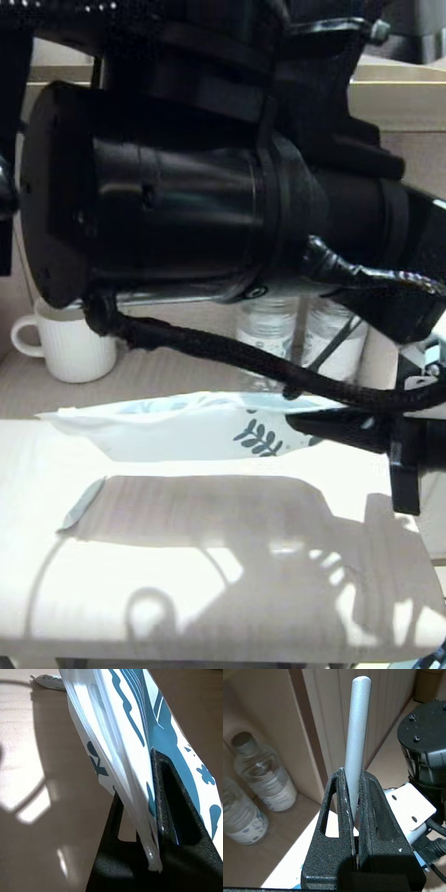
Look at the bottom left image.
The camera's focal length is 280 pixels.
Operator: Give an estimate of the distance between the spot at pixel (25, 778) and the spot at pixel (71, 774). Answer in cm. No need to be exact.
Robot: 4 cm.
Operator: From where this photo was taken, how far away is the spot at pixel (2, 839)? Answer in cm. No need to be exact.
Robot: 22 cm.
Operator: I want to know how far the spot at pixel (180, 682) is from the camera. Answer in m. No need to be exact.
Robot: 0.34 m.
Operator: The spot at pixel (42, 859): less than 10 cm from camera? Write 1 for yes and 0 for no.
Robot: 0
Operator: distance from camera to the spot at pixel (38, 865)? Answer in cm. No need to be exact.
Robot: 21 cm.
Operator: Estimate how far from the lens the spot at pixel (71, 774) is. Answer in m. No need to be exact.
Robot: 0.25 m.
